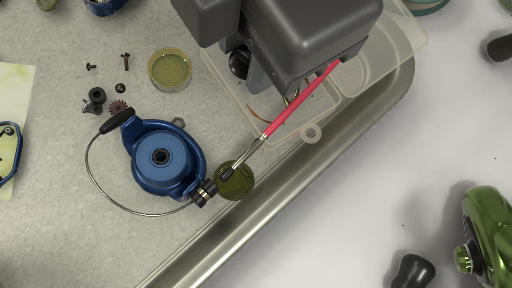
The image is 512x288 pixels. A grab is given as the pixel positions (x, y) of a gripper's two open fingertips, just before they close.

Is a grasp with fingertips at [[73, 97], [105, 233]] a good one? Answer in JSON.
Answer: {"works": false, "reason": "slips"}

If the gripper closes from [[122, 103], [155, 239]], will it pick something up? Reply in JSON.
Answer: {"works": true}

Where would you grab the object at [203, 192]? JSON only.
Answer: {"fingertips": [[147, 234], [172, 116]]}

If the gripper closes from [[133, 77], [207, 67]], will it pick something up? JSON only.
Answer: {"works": false, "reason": "blocked"}

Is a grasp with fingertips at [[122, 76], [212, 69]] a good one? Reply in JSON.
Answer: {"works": false, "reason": "blocked"}

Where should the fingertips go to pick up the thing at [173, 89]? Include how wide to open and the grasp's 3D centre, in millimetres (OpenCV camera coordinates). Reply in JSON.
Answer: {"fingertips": [[168, 104], [169, 41]], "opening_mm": 48, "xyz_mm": [-62, -50, 333]}

